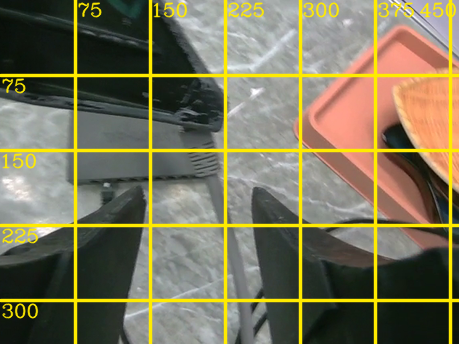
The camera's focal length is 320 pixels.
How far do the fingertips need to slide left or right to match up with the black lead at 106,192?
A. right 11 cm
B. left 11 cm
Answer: B.
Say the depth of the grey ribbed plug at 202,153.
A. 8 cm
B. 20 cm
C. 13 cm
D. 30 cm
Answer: C.
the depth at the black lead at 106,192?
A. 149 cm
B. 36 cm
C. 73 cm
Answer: B.
